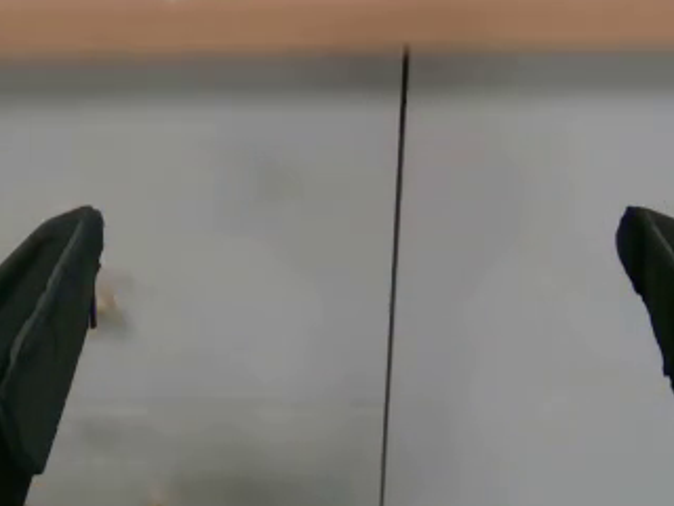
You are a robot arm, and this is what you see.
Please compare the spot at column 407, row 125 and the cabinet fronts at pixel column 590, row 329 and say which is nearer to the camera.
The spot at column 407, row 125.
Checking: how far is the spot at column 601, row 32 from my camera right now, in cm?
23.7 centimetres.
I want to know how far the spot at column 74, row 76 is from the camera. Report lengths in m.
0.253 metres.
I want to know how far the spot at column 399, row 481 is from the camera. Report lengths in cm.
47.3 centimetres.
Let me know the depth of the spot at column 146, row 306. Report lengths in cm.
34.3 centimetres.
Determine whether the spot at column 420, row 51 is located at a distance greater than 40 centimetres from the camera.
No.
